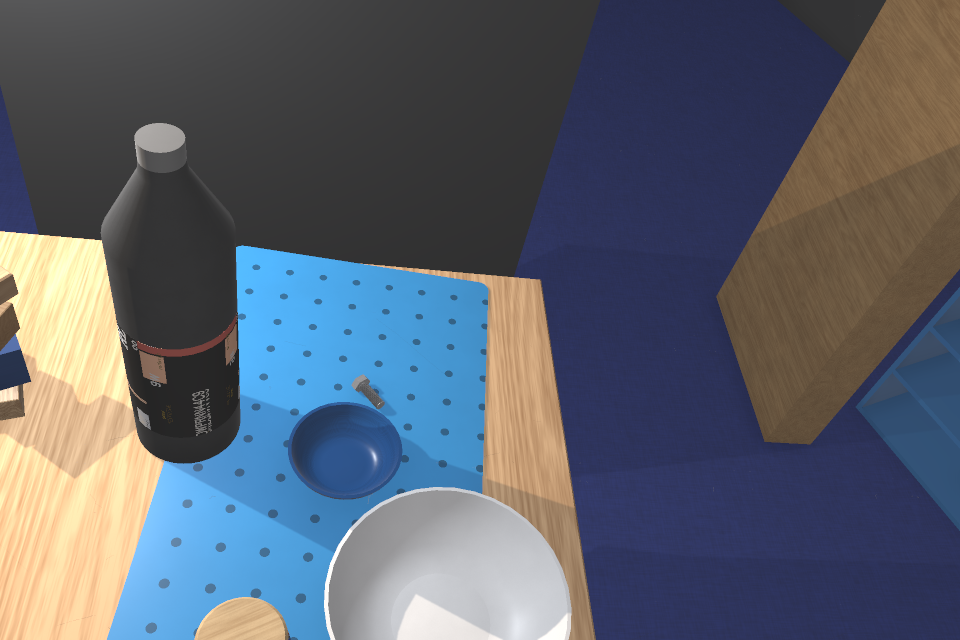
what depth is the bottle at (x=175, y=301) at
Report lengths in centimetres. 58.7 cm.
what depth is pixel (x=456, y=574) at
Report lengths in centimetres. 71.2 cm.
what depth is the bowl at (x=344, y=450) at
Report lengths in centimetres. 77.1 cm.
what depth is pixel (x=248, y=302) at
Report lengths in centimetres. 86.8 cm.
